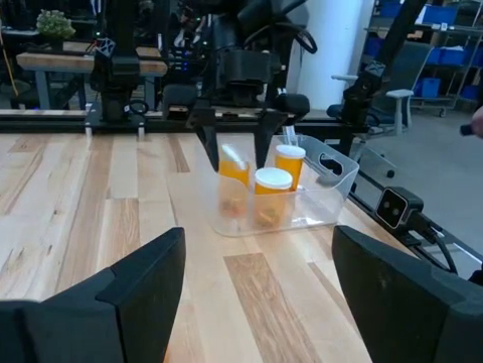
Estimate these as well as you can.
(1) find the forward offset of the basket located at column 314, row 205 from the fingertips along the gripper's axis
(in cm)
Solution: 28.6 centimeters.
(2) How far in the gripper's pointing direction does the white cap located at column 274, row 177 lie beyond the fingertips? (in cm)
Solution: Still 28.0 centimeters.
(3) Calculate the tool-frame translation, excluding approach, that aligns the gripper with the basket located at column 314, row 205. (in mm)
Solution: The gripper should go 93 millimeters right and 111 millimeters down.
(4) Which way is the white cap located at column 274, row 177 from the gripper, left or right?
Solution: right
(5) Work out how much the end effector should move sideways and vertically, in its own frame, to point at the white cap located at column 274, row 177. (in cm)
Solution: Go 3.9 centimeters right and 7.2 centimeters down.
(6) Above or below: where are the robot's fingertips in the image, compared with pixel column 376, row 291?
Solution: In the image, the robot's fingertips are above pixel column 376, row 291.
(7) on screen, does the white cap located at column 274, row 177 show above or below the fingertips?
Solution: In the image, the white cap located at column 274, row 177 is above the fingertips.
